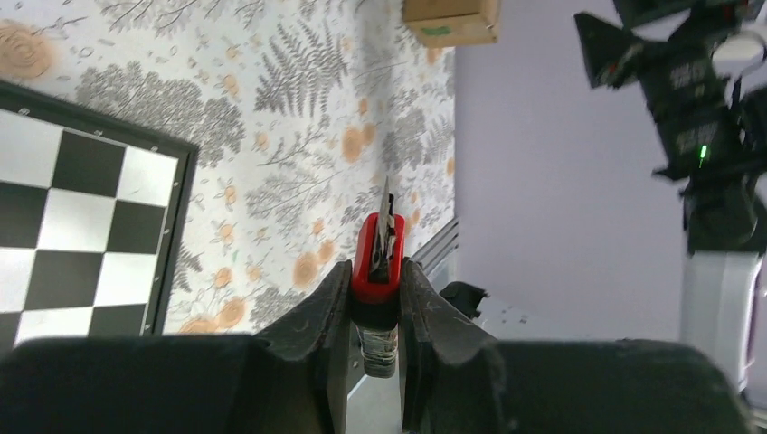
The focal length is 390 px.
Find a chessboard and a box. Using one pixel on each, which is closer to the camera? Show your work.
Chessboard: at (89, 185), depth ~ 23.8 cm
Box: at (449, 23), depth ~ 55.4 cm
Comparison: 23.8 < 55.4
Closer: chessboard
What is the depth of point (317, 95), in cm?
43.7
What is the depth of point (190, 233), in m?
0.325
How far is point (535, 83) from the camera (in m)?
0.730
